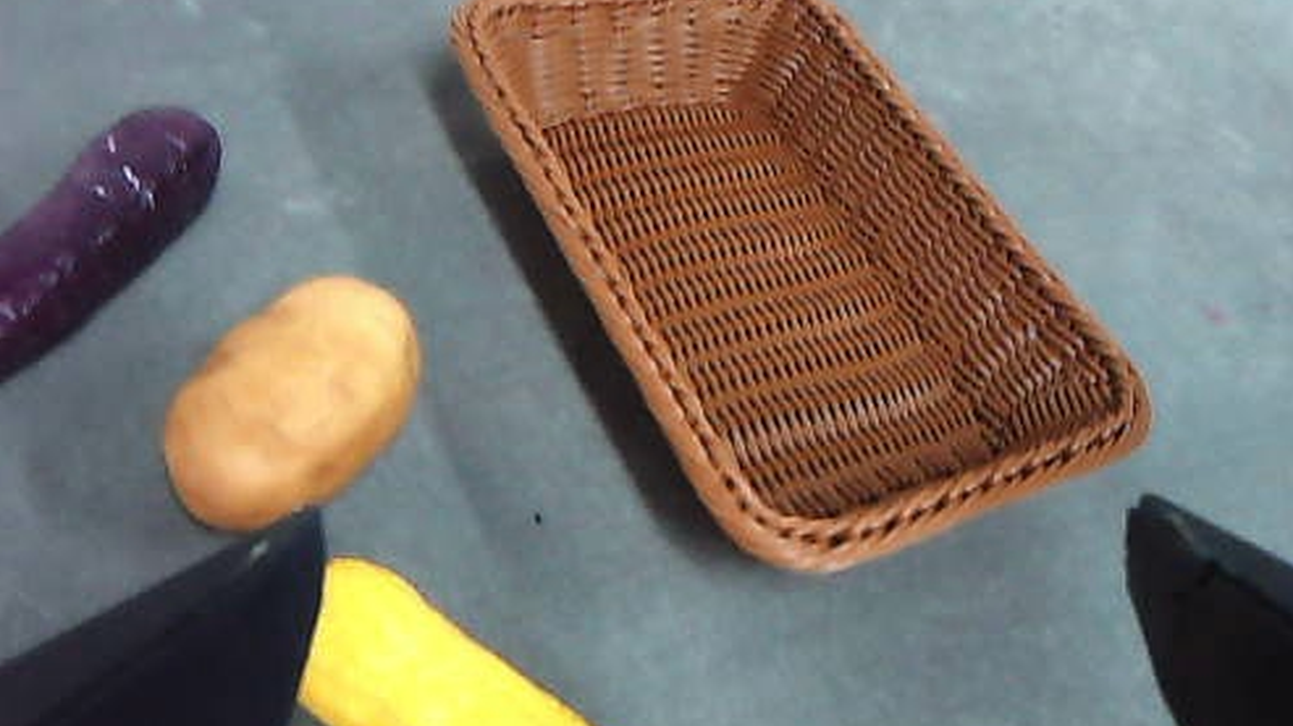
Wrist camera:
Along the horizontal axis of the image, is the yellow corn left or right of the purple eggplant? Right
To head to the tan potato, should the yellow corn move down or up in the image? Up
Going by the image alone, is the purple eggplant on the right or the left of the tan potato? Left
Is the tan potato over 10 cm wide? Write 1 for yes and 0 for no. 0
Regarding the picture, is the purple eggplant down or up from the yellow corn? Up
